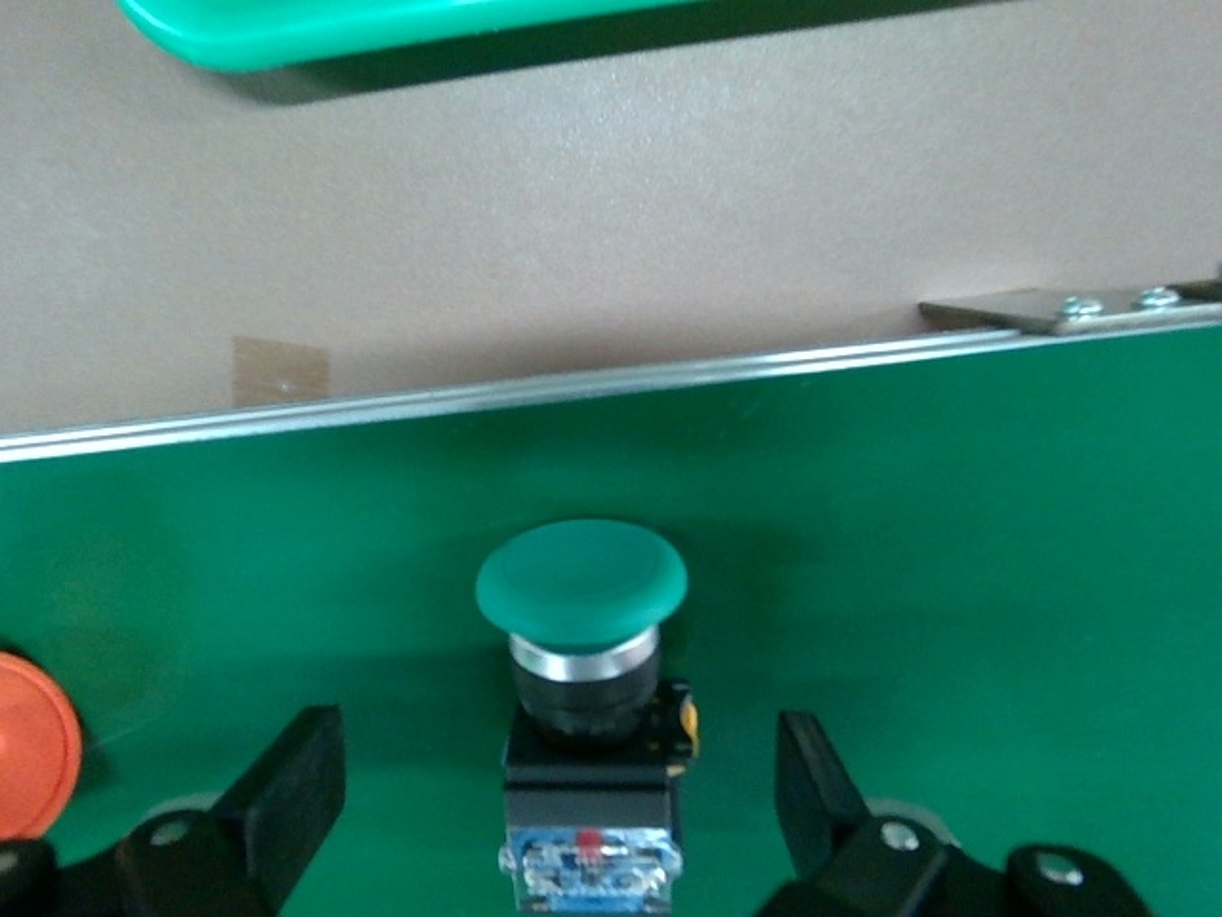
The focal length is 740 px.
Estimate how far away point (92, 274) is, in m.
0.214
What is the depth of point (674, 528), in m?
0.153
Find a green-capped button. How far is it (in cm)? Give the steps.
Position in the image: (579, 583)
Opposite edges: (476, 586), (686, 586)
Span in pixels = 686 - 476 = 210 px
Physical span ≈ 4.1 cm
Distance = focal length * physical span / span in pixels = 740 * 4.1 / 210 = 14.4 cm
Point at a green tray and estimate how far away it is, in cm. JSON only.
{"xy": [210, 33], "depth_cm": 17.3}
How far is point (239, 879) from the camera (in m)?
0.091
